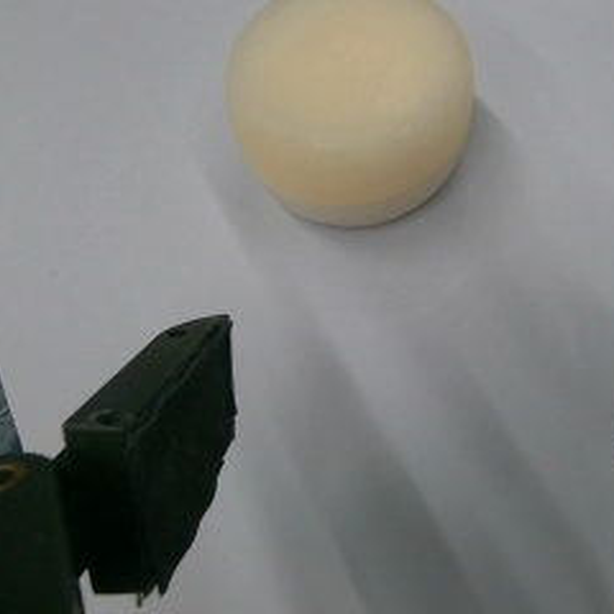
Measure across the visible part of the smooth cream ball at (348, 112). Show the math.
True span ~ 6.0 cm
Edges: (231, 112), (469, 112)
Span in the image = 469 - 231 = 238 px
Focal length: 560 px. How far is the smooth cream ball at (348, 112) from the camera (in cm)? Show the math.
Distance from the camera = focal length * true span / span in the image = 560 * 6.0 / 238 = 14.1 cm
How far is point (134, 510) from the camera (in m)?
0.062
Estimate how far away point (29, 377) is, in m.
0.146
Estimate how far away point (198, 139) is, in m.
0.175
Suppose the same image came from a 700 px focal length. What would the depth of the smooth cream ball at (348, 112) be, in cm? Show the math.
Distance from the camera = focal length * true span / span in the image = 700 * 6.0 / 238 = 17.6 cm
